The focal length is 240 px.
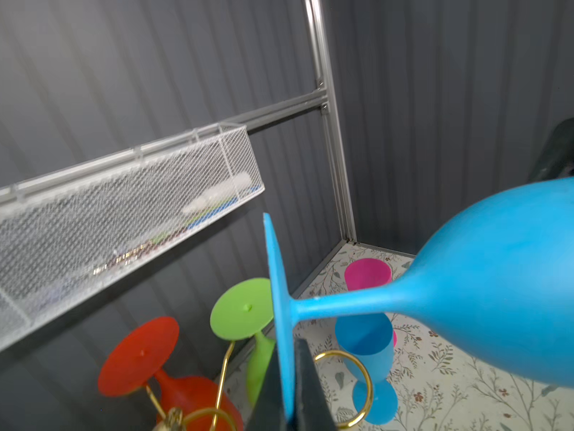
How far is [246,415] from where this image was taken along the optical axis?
0.453 metres

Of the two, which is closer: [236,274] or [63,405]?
[63,405]

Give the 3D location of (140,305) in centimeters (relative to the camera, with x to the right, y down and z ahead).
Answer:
(-25.8, 14.8, 42.8)

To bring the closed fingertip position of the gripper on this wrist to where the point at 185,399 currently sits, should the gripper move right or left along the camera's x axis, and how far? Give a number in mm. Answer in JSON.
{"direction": "left", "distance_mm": 110}

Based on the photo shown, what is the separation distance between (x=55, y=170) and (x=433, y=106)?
2.323ft

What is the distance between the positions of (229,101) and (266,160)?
0.486 ft

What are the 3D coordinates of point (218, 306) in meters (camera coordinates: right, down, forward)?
(-0.073, 0.092, 0.261)

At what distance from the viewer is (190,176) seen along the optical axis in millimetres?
370

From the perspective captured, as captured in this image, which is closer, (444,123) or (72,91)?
(72,91)

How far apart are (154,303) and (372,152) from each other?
0.642m

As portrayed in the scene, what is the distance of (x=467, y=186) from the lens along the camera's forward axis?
57.5cm

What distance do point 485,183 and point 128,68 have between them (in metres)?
0.736

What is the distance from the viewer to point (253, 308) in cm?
24.9

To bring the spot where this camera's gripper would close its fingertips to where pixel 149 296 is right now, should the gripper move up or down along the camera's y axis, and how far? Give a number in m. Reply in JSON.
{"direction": "down", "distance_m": 0.084}

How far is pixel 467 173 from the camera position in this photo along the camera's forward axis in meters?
0.562

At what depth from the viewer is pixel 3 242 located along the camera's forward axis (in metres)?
0.224

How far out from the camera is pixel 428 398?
40.0 centimetres

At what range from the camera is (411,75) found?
0.551 metres

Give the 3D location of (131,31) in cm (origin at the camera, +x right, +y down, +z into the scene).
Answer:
(-23.6, -26.1, 36.8)

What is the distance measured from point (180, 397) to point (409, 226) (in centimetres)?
69.1

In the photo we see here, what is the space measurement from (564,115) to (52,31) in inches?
31.73

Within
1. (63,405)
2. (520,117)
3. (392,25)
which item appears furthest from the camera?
(392,25)

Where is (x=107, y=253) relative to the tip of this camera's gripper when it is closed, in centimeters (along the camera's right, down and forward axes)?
(-22.3, -0.7, 20.6)

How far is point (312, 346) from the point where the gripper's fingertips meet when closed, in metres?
0.500

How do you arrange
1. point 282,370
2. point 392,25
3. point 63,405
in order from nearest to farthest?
1. point 282,370
2. point 63,405
3. point 392,25

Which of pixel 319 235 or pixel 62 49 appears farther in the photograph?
pixel 319 235

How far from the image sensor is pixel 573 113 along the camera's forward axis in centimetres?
41.7
